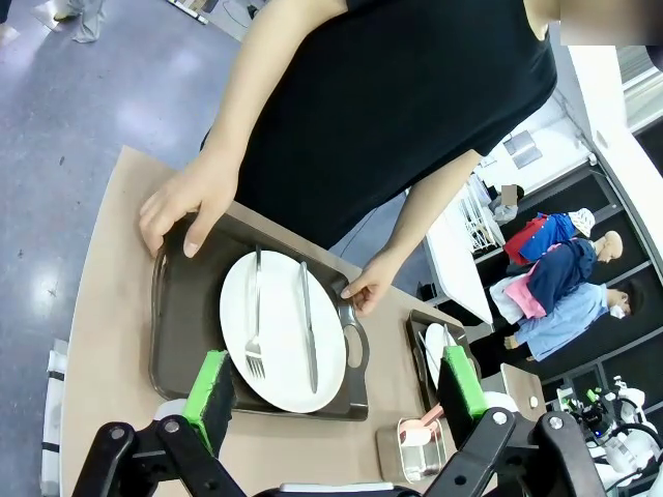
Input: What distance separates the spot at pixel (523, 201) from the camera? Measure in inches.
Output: Around 196.7in
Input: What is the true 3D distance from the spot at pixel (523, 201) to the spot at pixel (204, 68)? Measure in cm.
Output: Around 465.2cm
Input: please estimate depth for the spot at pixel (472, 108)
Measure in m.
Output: Around 0.514m
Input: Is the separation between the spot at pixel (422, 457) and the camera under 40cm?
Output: No
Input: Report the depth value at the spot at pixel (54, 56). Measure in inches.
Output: Around 49.1in
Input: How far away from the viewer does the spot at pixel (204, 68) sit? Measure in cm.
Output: Around 216.0cm
